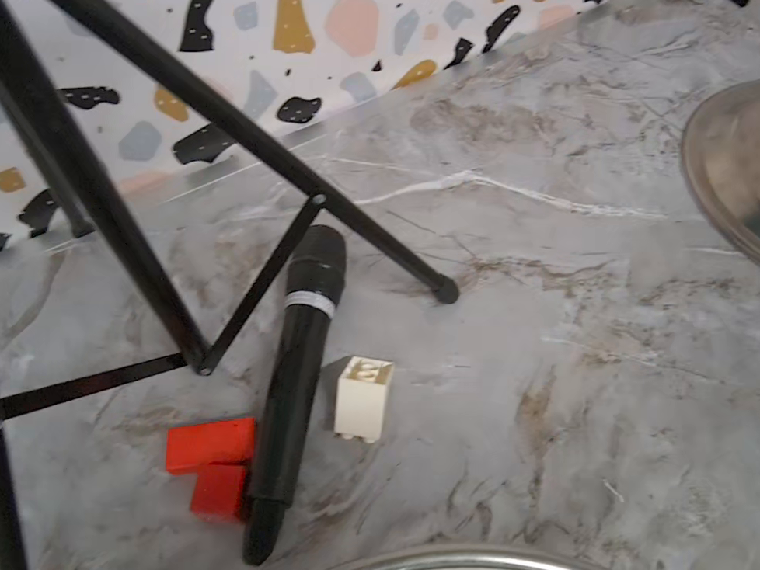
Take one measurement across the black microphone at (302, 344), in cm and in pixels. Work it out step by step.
Real size: about 22.8 cm
Edges: (264, 560), (324, 226)
Size in pixels = sqrt((324 - 264)^2 + (560 - 226)^2) = 339 px
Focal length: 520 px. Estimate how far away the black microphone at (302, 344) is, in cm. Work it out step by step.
Distance = focal length * real size / size in pixels = 520 * 22.8 / 339 = 35.0 cm
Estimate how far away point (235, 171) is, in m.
0.49
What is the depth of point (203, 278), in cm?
43.4
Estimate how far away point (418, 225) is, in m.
0.46
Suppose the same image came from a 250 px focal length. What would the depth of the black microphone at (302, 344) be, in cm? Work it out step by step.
Distance = focal length * real size / size in pixels = 250 * 22.8 / 339 = 16.8 cm
